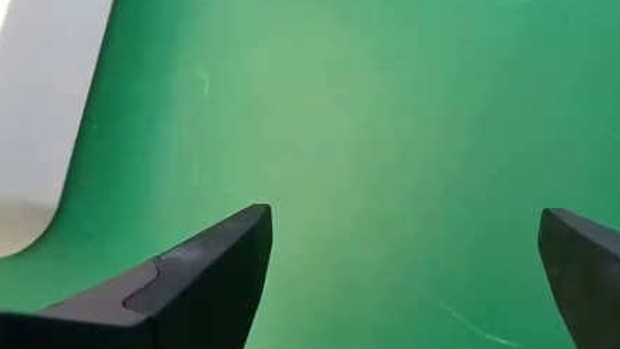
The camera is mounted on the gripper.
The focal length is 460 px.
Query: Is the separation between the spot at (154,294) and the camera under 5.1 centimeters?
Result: No.
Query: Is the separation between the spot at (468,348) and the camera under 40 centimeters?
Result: Yes.
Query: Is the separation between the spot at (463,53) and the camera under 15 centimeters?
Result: No.
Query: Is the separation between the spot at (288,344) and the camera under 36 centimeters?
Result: Yes.
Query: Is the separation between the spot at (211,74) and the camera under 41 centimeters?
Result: Yes.
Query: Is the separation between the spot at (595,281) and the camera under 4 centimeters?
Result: No.
